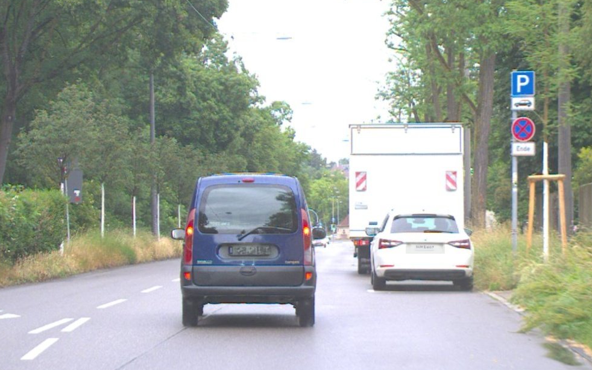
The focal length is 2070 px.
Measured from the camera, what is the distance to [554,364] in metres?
19.5

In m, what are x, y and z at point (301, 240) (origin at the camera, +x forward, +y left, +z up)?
(23.83, -0.06, -0.64)

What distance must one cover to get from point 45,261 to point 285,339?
23440 mm

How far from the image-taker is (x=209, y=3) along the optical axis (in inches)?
3105

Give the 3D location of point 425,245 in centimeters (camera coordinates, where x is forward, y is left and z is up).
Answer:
(3638, -229, -106)

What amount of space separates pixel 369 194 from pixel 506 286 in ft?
33.5

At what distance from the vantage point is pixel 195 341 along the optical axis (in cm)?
2177

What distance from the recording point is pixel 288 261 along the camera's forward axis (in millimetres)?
23764

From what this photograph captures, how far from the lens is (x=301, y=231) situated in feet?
77.9

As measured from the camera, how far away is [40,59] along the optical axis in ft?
262

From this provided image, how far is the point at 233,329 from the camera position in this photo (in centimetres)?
2419

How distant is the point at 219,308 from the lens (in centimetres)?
2435

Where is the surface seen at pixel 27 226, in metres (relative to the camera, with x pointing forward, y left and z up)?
(43.97, 5.72, -0.88)

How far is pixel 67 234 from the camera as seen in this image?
48780mm
